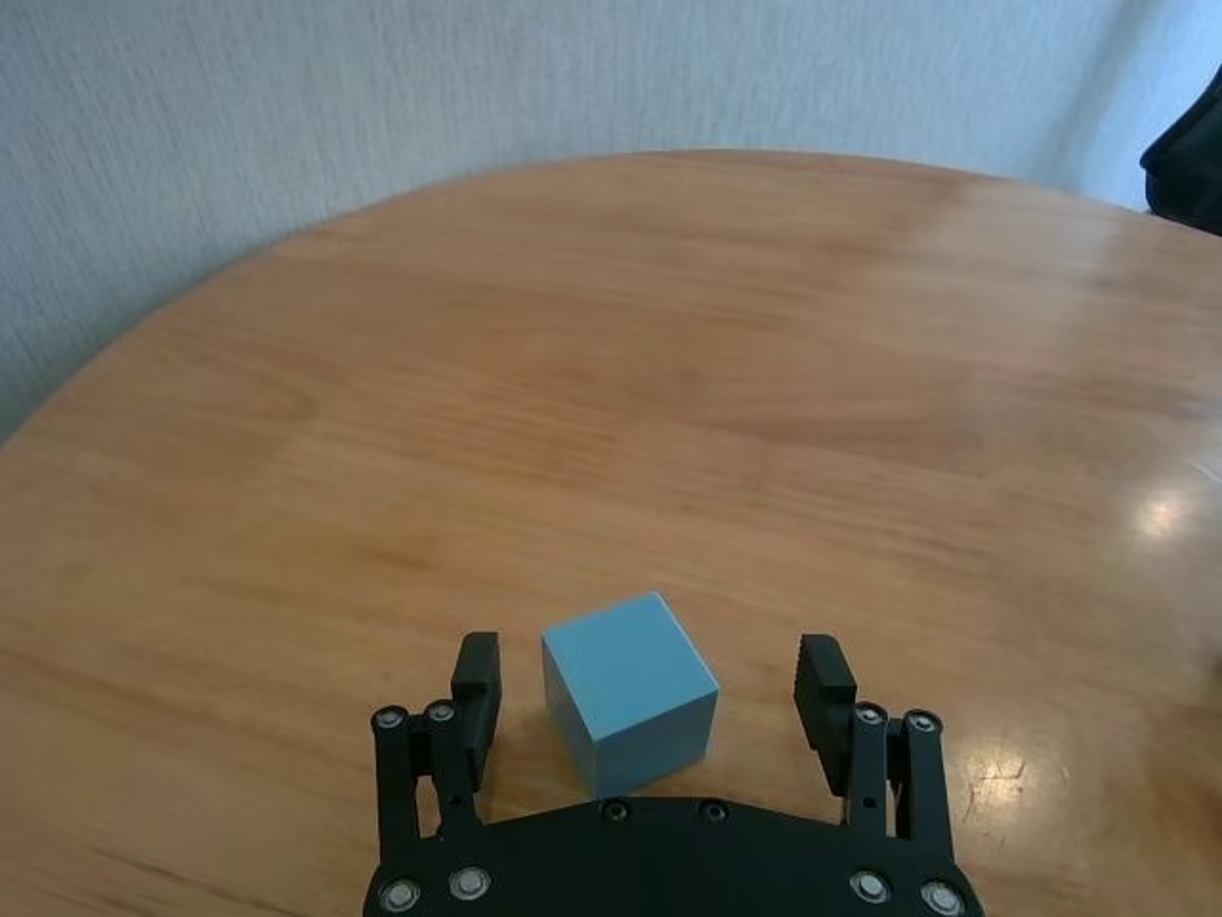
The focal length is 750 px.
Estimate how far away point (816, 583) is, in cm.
22.0
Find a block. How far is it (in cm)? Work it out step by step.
Location: (629, 690)
Edge pixels: (596, 612), (667, 775)
Apparent size = √((667 − 596)² + (775 − 612)²) = 178 px
Physical size ≈ 4.1 cm
Depth = focal length × physical size / apparent size = 750 × 4.1 / 178 = 17.3 cm
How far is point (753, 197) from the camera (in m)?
0.435
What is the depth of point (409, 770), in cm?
13.0
